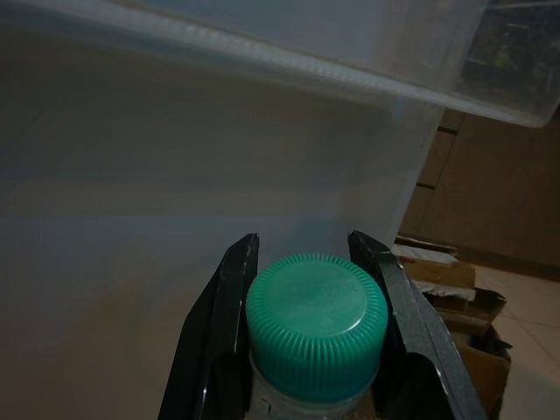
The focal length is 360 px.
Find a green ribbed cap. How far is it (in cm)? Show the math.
Position in the image: (318, 310)
Endpoints: (317, 254), (317, 402)
Apparent size = 402 - 254 = 148 px
Real size ≈ 2.9 cm
Depth = focal length · real size / apparent size = 360 · 2.9 / 148 = 7.1 cm
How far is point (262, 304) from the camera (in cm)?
6.9
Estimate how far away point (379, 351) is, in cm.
6.5
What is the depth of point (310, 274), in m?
0.074
